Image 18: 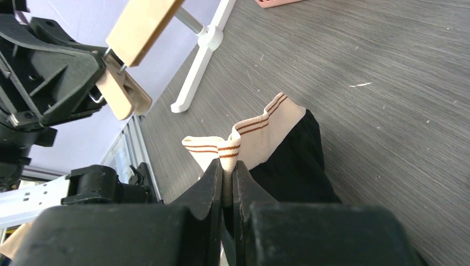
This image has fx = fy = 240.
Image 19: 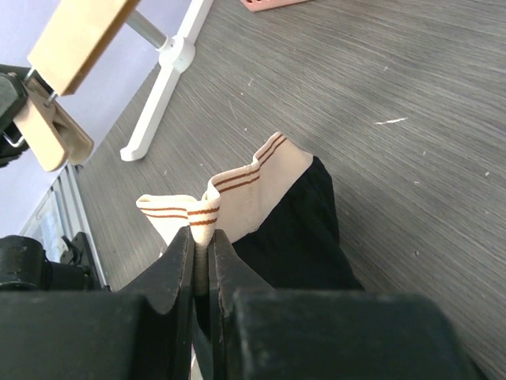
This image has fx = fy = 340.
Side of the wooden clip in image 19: left.
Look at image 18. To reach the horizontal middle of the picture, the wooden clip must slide right.
